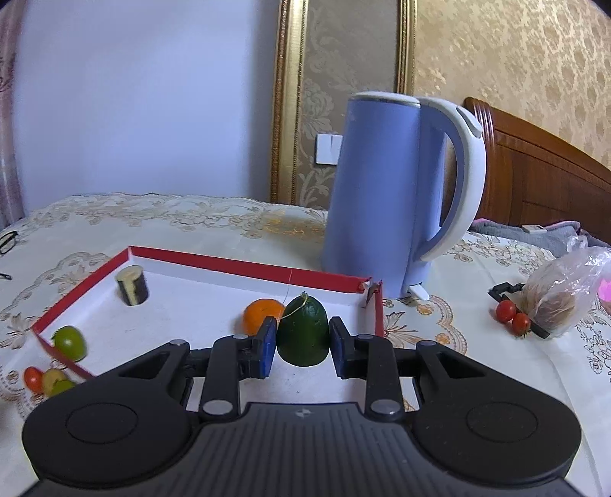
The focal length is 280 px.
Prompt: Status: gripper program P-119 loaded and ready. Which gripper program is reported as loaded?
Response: Program P-119

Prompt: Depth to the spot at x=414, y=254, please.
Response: Roughly 303 millimetres from the viewpoint.

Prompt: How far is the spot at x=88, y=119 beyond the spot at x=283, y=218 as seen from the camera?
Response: 220 millimetres.

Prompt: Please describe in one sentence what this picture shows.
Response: A black gripper is positioned around a dark green fruit above a white tray with a red rim, on a table with a patterned white cloth that also holds a blue kettle and other small items.

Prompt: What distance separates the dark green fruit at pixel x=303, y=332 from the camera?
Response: Depth: 126 millimetres.

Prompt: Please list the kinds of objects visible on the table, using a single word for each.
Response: Kettle, tray, fruit, tomatoes, bag, glasses

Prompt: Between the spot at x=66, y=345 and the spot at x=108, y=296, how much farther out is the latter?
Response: It's 107 millimetres deeper.

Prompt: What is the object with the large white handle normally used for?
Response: Boiling water

